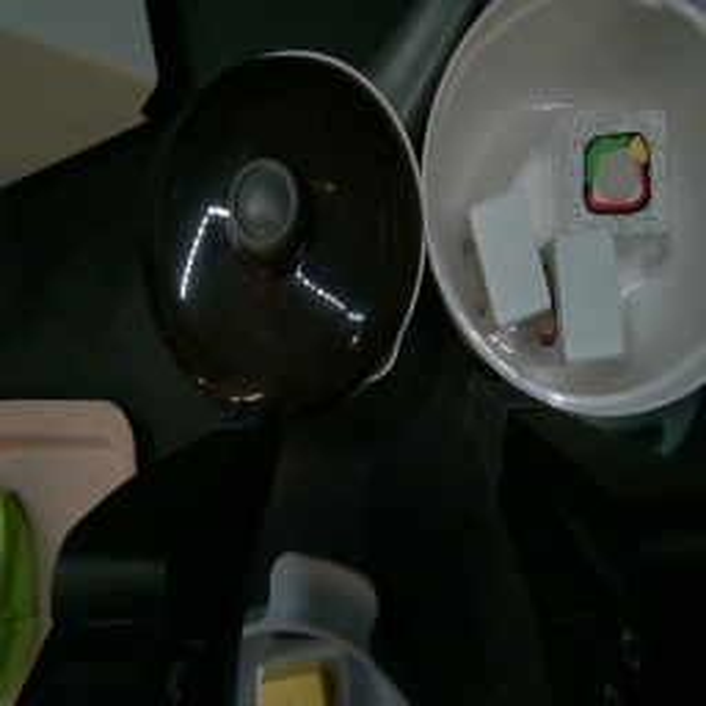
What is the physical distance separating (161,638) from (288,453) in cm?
15.8

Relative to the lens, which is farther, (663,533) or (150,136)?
(150,136)

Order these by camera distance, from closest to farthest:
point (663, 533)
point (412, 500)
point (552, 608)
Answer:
point (663, 533), point (552, 608), point (412, 500)

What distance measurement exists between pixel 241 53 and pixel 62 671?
23.5 centimetres

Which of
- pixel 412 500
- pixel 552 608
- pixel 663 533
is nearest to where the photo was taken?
pixel 663 533

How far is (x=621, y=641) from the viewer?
0.253 feet

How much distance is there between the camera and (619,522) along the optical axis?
7.6 centimetres

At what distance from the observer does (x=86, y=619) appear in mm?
70

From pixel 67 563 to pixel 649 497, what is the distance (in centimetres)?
9.9

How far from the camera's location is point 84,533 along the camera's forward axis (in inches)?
2.93

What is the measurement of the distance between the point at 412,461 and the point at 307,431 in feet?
0.181

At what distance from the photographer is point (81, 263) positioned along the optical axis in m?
0.239

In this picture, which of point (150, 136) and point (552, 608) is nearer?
point (552, 608)

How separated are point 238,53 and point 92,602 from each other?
0.229 m

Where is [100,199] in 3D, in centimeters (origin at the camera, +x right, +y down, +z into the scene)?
(-14.1, -6.5, 24.0)

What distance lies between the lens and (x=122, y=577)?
0.070 meters

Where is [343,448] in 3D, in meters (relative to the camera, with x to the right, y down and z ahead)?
(-0.005, 0.036, 0.224)

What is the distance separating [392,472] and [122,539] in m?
0.159

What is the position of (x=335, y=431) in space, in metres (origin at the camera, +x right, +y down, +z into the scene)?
(-0.009, 0.030, 0.225)

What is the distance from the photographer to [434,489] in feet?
0.710

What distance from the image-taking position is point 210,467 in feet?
0.313

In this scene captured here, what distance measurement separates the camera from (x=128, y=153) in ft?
0.784
